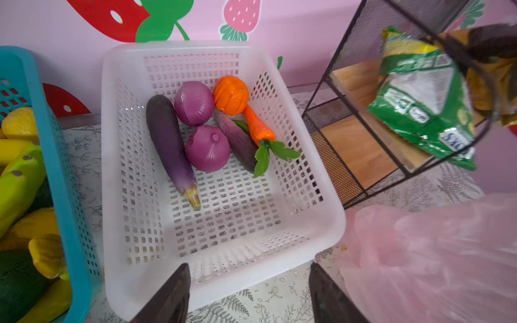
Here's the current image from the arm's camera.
- What is the position of the carrot expressed in the camera frame? Axes: x right, y down, z forward. Answer in centimetres.
= [1.2, -7.1, 31.7]
- What are the camera-frame x, y, z coordinates of the eggplant, in centimetres? The axes are x right, y down, z forward.
= [-13.3, -3.6, 28.9]
- Give me the signed offset of the dark long vegetable from the camera along each of the axes x right, y down, z forward, in centimetres.
= [-2.3, -4.8, 31.8]
- so where's the orange pumpkin relative to the camera? x, y, z please, in centimetres, axes x right, y down, z forward.
= [-3.5, -12.5, 32.5]
